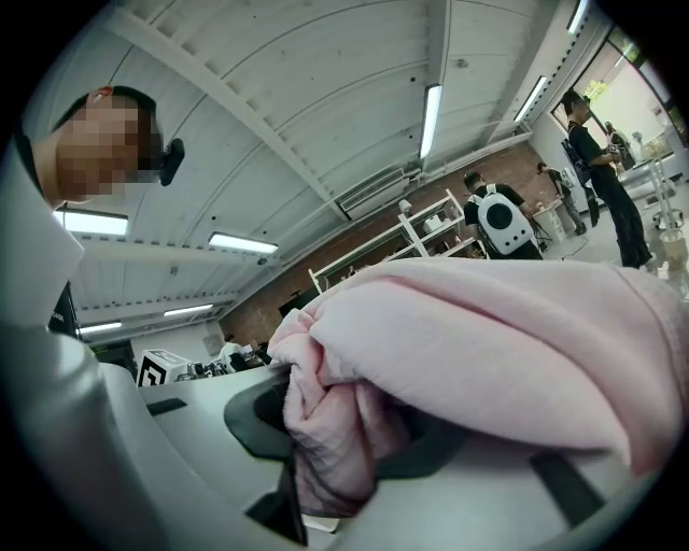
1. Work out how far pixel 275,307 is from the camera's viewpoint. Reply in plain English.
In this image, the depth of pixel 275,307 is roughly 182.5in.
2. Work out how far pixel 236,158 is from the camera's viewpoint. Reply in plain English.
In this image, the depth of pixel 236,158 is roughly 54.0in.
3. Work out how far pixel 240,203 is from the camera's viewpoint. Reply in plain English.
In this image, the depth of pixel 240,203 is roughly 79.6in.
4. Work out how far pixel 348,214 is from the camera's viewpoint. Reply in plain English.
In this image, the depth of pixel 348,214 is roughly 131.8in.
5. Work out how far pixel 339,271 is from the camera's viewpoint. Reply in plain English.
In this image, the depth of pixel 339,271 is roughly 154.9in.
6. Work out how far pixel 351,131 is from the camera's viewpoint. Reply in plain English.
In this image, the depth of pixel 351,131 is roughly 68.9in.
